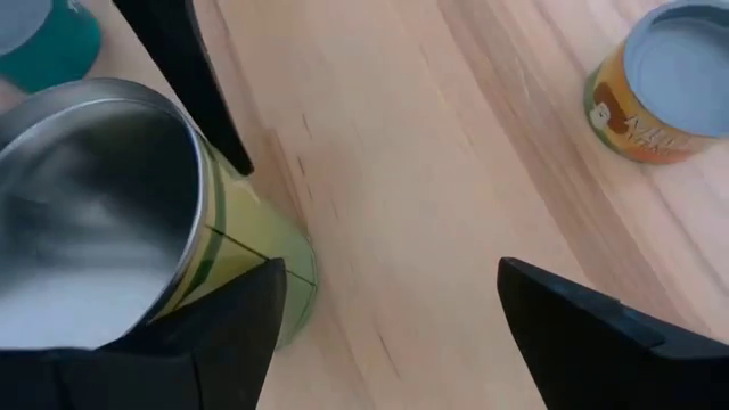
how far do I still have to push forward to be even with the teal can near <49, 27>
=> 11.3 centimetres.
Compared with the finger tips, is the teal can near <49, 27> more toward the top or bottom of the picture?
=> Top.
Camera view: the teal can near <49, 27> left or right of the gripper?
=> Left.
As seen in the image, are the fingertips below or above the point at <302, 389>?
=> Above.
